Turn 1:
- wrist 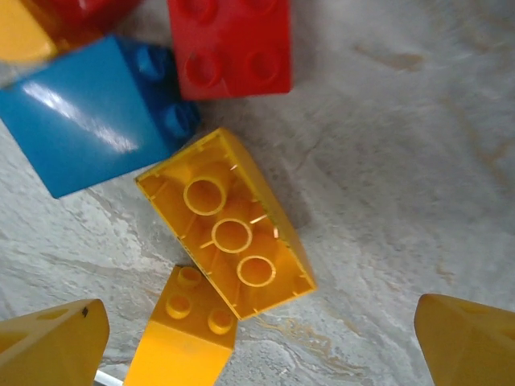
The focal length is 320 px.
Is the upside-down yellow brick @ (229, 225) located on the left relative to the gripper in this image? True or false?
true
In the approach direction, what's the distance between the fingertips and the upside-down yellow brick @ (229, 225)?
23 millimetres
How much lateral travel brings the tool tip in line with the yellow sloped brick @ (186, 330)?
26 millimetres left
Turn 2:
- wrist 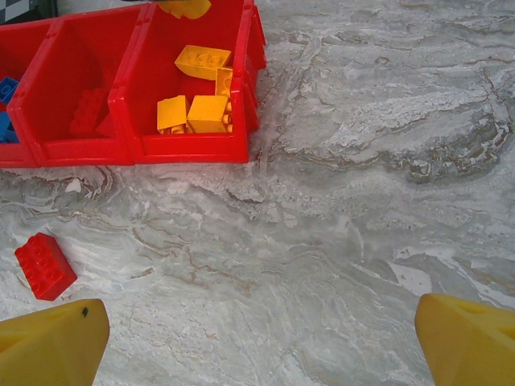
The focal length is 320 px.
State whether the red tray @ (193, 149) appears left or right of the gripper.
left
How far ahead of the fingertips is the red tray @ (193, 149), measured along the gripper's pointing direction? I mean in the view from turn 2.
216 millimetres
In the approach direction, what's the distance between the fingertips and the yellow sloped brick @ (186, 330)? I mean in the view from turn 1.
8 millimetres
